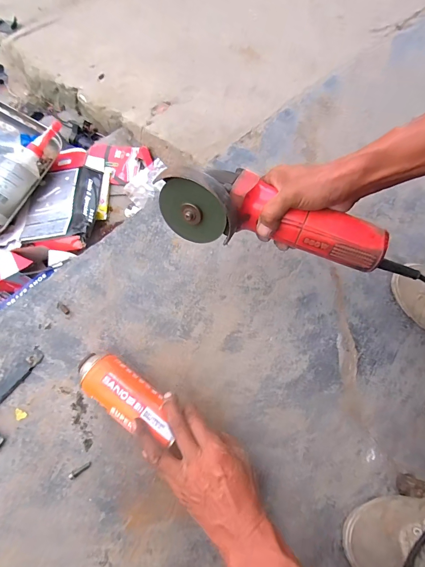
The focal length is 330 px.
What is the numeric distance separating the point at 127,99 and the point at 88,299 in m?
0.60

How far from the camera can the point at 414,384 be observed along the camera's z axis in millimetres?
497

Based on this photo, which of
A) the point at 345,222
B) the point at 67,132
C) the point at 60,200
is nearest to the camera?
the point at 345,222

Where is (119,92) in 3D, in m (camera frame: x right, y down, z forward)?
(-0.251, -0.515, 0.885)

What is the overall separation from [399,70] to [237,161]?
51.6 cm

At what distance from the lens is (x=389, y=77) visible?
2.575 ft

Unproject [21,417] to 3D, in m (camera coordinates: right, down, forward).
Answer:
(-0.267, 0.186, 0.460)

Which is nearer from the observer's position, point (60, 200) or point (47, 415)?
point (47, 415)

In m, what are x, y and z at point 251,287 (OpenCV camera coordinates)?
(0.064, 0.007, 0.546)

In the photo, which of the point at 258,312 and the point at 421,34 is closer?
the point at 258,312

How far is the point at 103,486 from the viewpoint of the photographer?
1.425 feet

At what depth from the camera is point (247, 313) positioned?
20.84 inches

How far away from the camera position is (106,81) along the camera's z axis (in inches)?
36.79

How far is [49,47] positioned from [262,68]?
0.82 meters

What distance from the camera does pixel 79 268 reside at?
54.4 cm

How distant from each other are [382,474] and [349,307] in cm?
23.9

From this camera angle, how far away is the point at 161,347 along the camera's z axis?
0.51 m

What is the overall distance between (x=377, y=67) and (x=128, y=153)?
632mm

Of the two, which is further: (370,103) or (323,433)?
(370,103)

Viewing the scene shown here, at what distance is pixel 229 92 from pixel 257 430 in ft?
2.34

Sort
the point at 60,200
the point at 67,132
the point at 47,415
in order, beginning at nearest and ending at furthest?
the point at 47,415 → the point at 60,200 → the point at 67,132

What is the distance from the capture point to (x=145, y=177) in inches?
29.55

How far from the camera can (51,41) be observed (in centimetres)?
117.0
